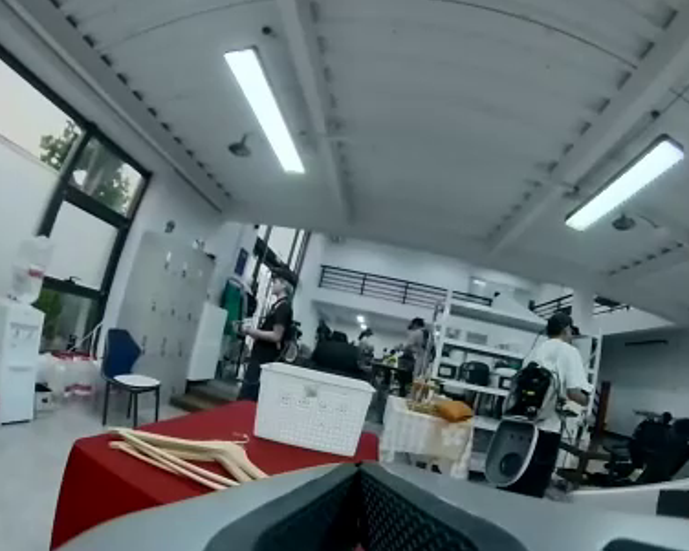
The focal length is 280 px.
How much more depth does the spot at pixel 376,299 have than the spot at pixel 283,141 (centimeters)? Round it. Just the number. 251
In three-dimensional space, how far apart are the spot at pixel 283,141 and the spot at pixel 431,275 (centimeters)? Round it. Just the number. 355
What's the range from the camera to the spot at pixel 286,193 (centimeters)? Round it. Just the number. 371
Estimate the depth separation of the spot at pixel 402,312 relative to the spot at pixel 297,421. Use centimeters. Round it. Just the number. 383
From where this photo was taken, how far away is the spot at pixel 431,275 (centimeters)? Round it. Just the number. 487
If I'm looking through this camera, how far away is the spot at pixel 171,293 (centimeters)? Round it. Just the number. 279
